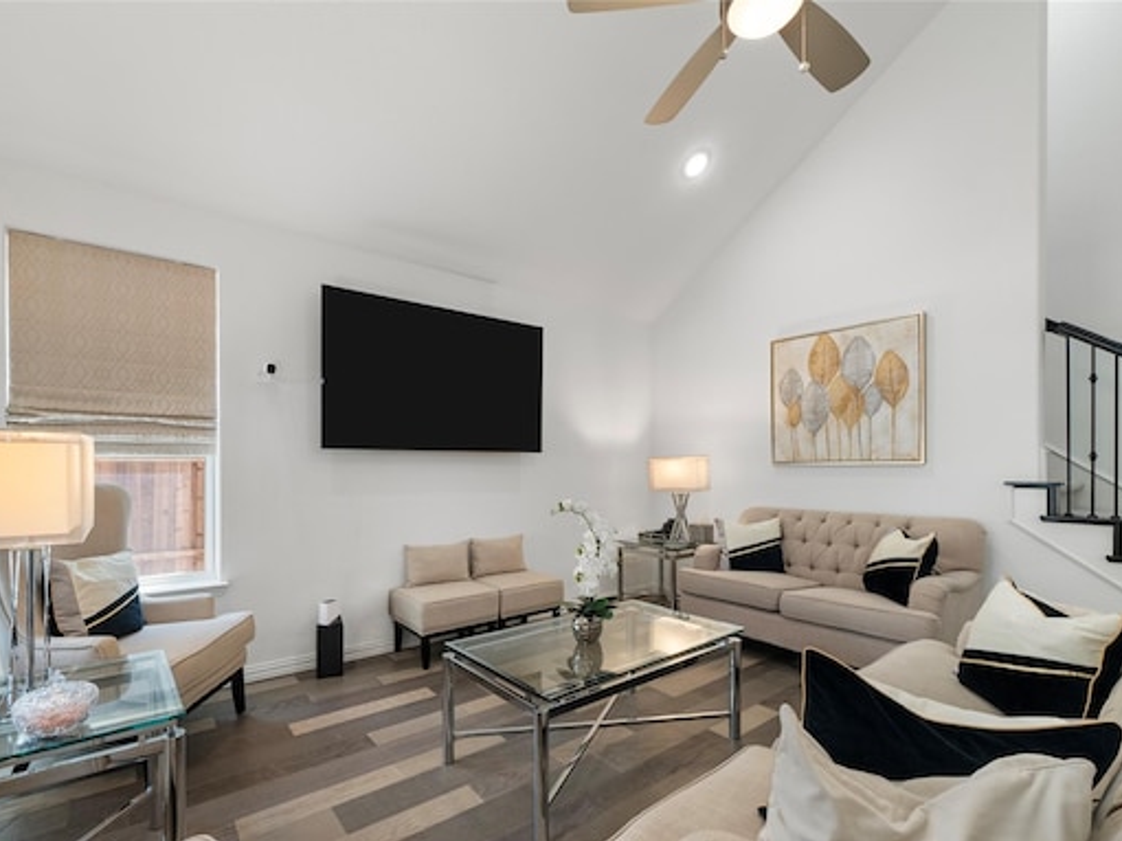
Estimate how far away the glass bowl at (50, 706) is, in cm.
142.7
